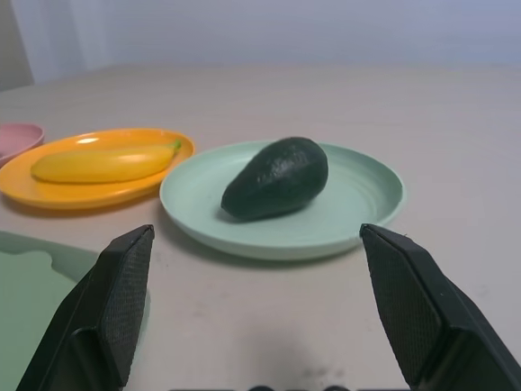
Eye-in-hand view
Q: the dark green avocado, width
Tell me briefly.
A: Best guess: 0.053 m.
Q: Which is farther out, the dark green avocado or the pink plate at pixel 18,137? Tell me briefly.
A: I think the pink plate.
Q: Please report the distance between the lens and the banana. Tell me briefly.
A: About 0.343 m from the camera.
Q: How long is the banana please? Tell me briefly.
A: It comes to about 0.143 m.
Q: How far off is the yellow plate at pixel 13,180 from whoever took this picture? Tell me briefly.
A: 0.343 m, roughly.
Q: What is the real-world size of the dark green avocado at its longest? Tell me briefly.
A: My estimate is 0.079 m.
